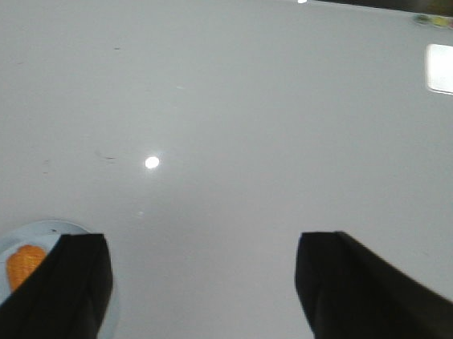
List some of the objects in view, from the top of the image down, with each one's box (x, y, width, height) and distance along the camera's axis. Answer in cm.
white rectangular object: [426, 44, 27, 50]; 65.8 cm
orange food item: [6, 244, 41, 48]; 46.0 cm

